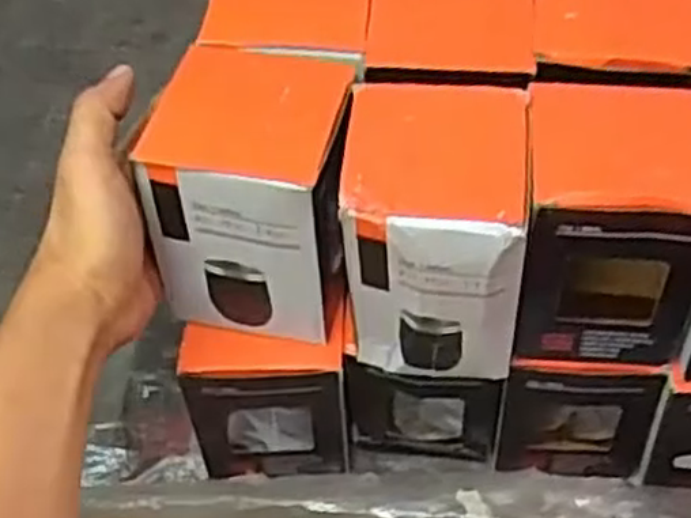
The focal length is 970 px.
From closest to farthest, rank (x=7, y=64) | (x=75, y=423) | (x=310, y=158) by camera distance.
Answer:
(x=75, y=423), (x=310, y=158), (x=7, y=64)

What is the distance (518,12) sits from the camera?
0.533m

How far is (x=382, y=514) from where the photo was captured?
0.521 m

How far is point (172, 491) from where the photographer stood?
0.548 m

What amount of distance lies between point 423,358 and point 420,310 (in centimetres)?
4.4

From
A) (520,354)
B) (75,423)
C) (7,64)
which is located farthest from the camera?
(7,64)

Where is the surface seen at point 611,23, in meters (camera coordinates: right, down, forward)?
(0.145, -0.128, 0.526)

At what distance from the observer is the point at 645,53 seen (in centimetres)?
51.1

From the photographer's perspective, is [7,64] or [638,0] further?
[7,64]

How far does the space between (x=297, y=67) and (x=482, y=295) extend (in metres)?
0.154

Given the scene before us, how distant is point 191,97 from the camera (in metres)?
0.490

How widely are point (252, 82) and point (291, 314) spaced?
0.399ft

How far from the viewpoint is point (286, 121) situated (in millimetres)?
479

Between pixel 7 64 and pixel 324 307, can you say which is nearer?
pixel 324 307

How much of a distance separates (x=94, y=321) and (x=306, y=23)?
0.198 meters

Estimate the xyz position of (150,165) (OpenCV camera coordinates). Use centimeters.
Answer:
(-9.1, -4.4, 46.6)

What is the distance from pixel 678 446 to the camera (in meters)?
0.562

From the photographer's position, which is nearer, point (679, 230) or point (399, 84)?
point (679, 230)

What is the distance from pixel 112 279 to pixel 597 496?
0.290m

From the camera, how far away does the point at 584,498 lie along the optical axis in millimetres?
534

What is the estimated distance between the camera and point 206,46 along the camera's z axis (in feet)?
1.704

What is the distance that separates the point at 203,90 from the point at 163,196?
0.057 meters

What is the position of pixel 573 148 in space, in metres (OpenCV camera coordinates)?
(0.110, -0.053, 0.463)
